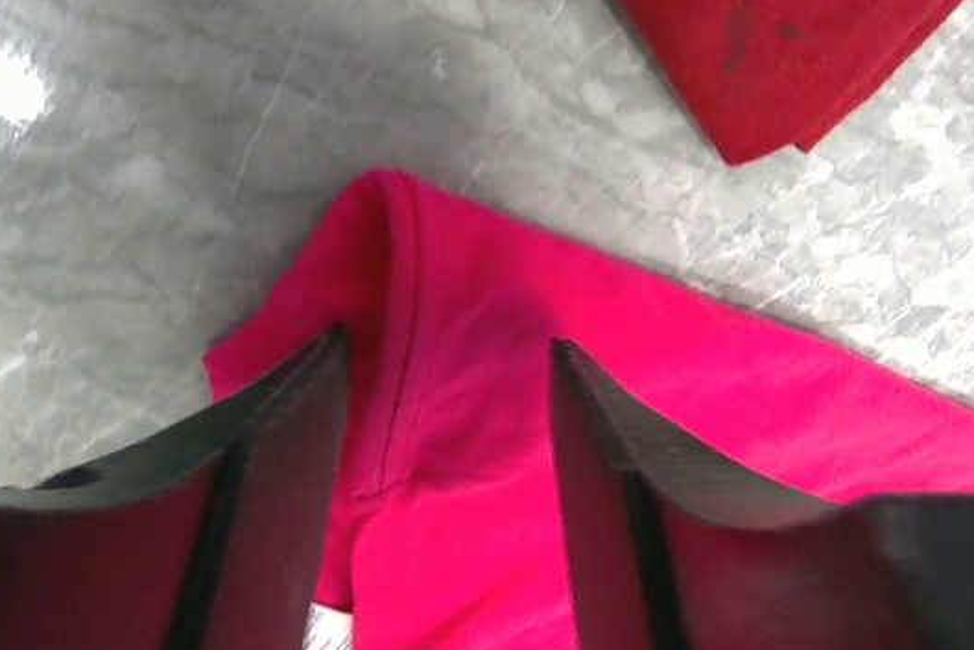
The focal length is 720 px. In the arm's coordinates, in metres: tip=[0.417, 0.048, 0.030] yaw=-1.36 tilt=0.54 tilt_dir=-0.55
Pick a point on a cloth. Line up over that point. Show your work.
Cloth: pixel (452, 296)
Spot straight below the gripper: (435, 329)
Error right in the picture: about 0.005 m
Error up in the picture: about 0.006 m
Picture right, in the arm's axes = (cos(yaw), sin(yaw)) = (cos(-1.36), sin(-1.36)) = (0.209, -0.978)
Picture up, in the arm's axes = (-sin(yaw), cos(yaw)) = (0.978, 0.209)
Move = error right * picture right + error up * picture up = 0.005 * (0.209, -0.978) + 0.006 * (0.978, 0.209) = (0.007, -0.004) m
Goal = tip + move = (0.417, 0.048) + (0.007, -0.004) = (0.424, 0.044) m
Distance to move = sqrt(0.007^2 + (-0.004)^2) = 0.008 m
Lined up to begin with (within 0.02 m)? 0.008 < 0.02, so yes
